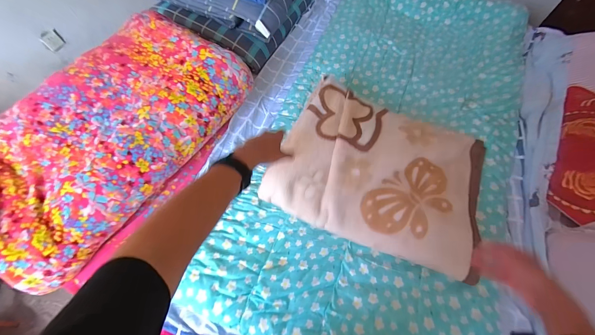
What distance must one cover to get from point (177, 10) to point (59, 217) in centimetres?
95.1

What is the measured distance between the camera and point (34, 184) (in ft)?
2.318

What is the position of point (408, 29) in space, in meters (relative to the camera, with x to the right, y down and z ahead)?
(0.527, -0.655, 1.223)

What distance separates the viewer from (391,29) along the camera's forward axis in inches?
48.13

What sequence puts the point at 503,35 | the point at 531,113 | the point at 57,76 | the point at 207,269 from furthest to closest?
the point at 503,35
the point at 531,113
the point at 57,76
the point at 207,269

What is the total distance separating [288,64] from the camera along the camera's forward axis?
1.187 meters

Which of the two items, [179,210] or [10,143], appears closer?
[179,210]

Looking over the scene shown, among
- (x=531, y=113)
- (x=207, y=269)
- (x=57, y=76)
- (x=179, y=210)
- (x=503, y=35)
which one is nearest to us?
(x=179, y=210)

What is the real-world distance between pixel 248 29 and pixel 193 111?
508 mm

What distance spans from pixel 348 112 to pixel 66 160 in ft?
2.820

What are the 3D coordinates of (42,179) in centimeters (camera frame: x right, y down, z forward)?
(-70.9, 3.3, 71.6)

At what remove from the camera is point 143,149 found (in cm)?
76.0

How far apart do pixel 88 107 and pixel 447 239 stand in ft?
3.716

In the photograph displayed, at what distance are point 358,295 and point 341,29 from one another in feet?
3.669

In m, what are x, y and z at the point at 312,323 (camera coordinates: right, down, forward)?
(0.041, 0.418, 0.691)

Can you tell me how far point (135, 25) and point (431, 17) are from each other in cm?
128.6

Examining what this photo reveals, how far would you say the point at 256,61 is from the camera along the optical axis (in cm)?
113.3

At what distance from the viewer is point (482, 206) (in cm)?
81.9

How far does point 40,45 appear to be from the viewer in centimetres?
139.0

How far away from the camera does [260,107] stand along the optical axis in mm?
1062

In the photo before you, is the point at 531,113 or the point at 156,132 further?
the point at 531,113

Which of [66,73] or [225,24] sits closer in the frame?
[66,73]

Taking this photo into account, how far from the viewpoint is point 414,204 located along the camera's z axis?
75.6 centimetres
